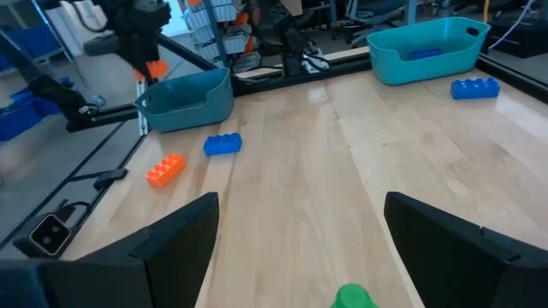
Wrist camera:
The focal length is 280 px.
Turn the picture a quarter turn clockwise: would the orange brick located at (164,171) be above or below the green block located at (353,295)? Format: JSON Answer: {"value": "above"}
In 'the orange brick located at (164,171) is ___ the camera than the green block located at (353,295)', which phrase, farther from or closer to, would make the sentence right? Format: JSON Answer: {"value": "farther from"}
Slicing the image top to bottom at a point between the green block located at (353,295) and the orange brick located at (164,171), would the green block located at (353,295) be in the left or right half? Format: JSON Answer: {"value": "right"}
